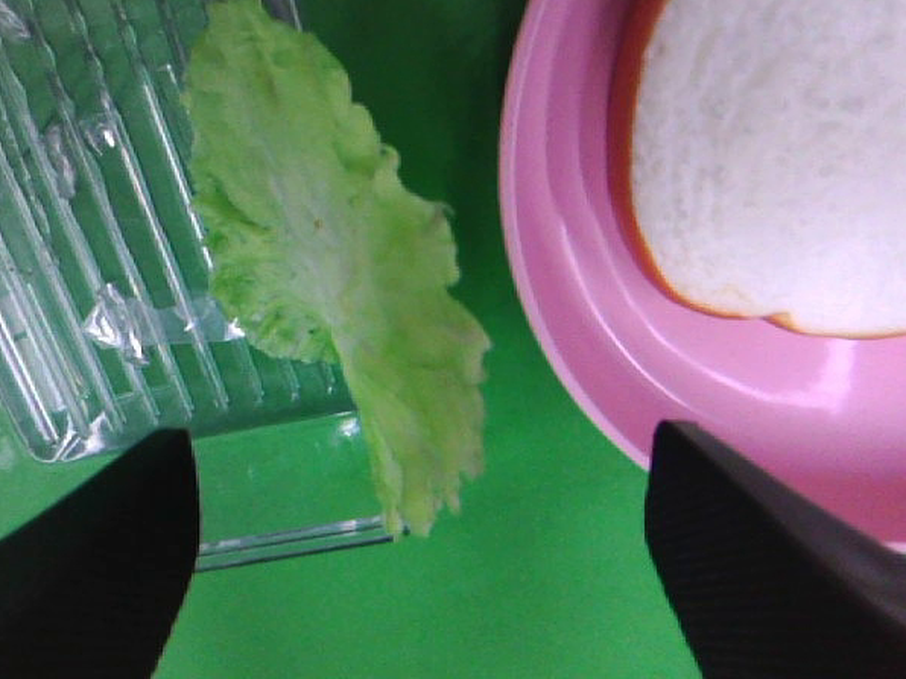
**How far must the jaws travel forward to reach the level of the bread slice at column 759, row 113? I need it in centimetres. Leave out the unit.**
6.2

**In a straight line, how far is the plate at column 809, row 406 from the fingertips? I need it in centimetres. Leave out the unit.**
13.6

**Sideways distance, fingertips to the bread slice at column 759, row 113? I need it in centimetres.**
right: 7.4

